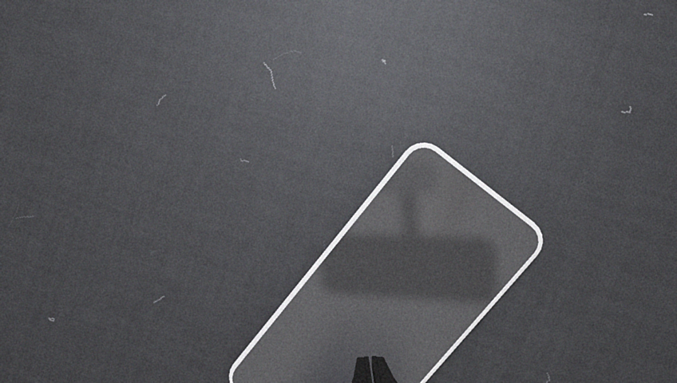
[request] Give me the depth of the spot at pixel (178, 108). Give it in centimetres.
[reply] About 21.4 centimetres
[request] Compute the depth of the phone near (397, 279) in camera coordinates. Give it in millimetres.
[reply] About 194 millimetres
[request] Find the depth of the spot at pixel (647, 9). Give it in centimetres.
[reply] About 18.4 centimetres
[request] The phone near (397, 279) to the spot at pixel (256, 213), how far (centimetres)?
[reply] About 7.2 centimetres
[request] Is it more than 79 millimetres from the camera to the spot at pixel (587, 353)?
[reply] Yep
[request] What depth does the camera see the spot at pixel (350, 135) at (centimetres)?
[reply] About 20.3 centimetres
